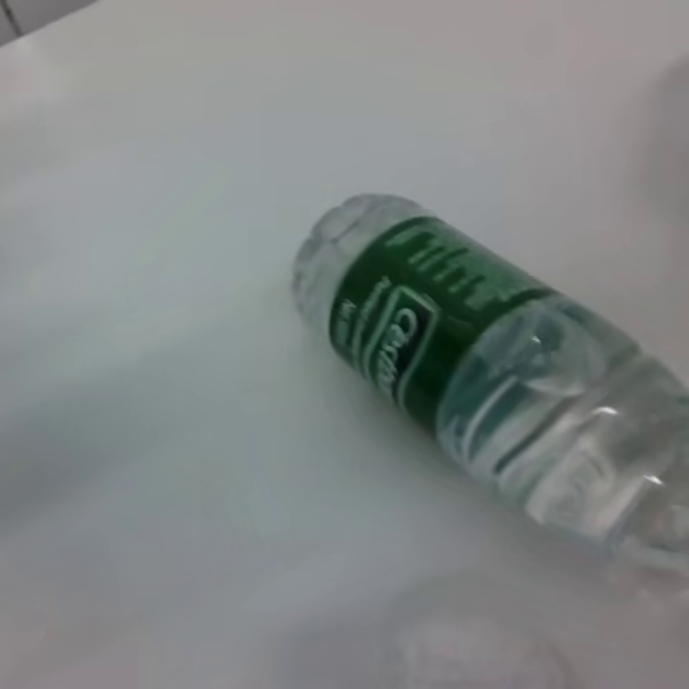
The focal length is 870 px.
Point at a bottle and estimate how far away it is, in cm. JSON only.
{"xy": [475, 385], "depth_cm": 25.1}
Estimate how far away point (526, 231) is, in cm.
35.6
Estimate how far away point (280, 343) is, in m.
0.355
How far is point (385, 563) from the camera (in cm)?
28.2
